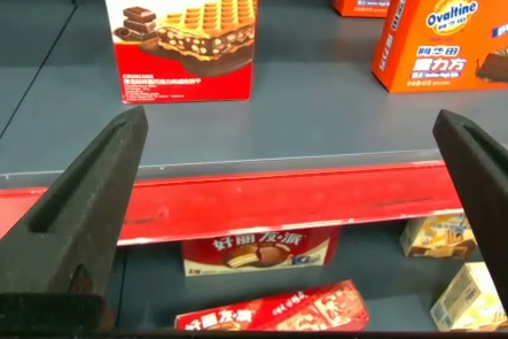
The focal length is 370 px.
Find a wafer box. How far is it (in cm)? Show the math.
Position in the image: (182, 10)
Opposite edges: (108, 14), (257, 14)
Apparent size = 257 - 108 = 149 px
True size ≈ 10.6 cm
Distance = focal length * true size / apparent size = 370 * 10.6 / 149 = 26.3 cm
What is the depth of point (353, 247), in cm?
72.4
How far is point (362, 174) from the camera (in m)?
0.267
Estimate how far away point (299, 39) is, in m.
0.425
